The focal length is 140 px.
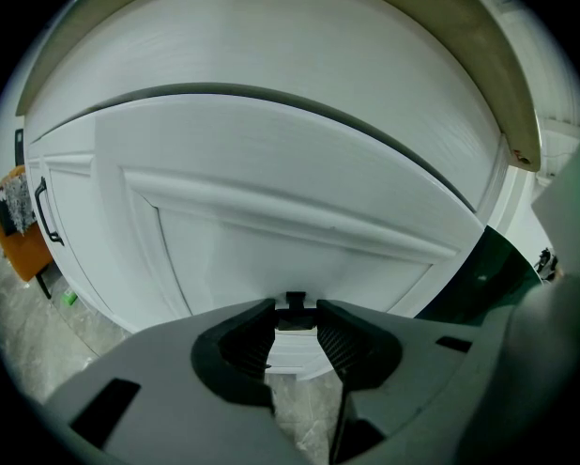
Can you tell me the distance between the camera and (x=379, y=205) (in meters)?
0.067

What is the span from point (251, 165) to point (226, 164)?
1.1 centimetres

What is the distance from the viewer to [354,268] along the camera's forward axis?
93 mm

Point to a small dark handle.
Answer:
(295, 302)

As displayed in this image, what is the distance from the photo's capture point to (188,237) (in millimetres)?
77

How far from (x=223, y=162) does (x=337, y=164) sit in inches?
1.89

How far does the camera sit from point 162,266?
0.297ft

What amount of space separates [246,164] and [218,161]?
0.040ft

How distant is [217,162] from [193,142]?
0.55 inches

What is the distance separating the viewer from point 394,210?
7.0 cm

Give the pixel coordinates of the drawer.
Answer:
(275, 228)

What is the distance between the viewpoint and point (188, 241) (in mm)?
79

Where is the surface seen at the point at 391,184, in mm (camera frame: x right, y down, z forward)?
(53, -25, 62)

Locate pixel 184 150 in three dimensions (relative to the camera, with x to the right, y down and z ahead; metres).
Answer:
(-0.045, -0.035, 0.047)

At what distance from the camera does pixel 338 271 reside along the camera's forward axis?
94 millimetres

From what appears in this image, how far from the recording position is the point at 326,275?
0.095 meters
